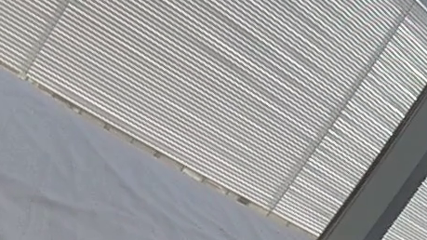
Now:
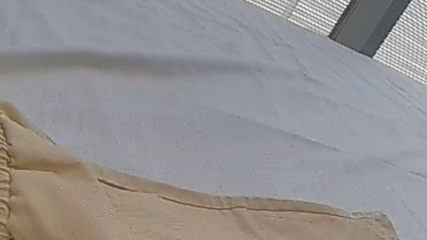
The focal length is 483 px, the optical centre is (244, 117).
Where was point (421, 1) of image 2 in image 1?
[421, 197]
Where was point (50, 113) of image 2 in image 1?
out of view
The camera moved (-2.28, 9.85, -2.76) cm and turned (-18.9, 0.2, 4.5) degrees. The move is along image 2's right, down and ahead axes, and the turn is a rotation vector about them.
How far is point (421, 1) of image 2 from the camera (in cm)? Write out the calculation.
Same point in image 1: (421, 197)
Lens distortion: too large to triangulate
Depth by eye ~ 153.2 cm
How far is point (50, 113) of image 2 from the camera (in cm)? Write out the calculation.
Same point in image 1: out of view, so can't triangulate
Depth by eye ~ 39.1 cm
